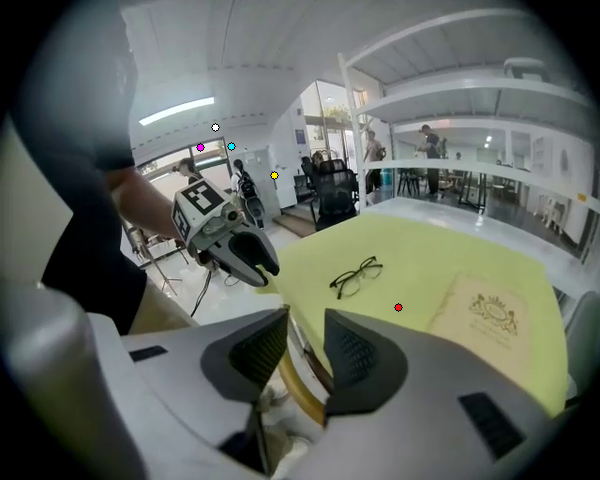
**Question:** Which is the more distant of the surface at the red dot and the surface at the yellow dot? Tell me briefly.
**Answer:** Looks like the surface at the yellow dot.

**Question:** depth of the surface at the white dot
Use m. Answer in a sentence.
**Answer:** Its depth is about 2.70 meters.

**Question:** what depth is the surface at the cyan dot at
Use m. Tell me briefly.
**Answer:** About 3.09 meters from the camera.

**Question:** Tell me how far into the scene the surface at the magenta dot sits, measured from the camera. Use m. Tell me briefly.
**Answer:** Estimated at 2.92 meters.

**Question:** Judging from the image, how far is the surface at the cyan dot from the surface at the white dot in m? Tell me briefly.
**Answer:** 0.68 meters

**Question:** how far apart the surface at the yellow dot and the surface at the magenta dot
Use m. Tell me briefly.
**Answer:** ~2.24 meters

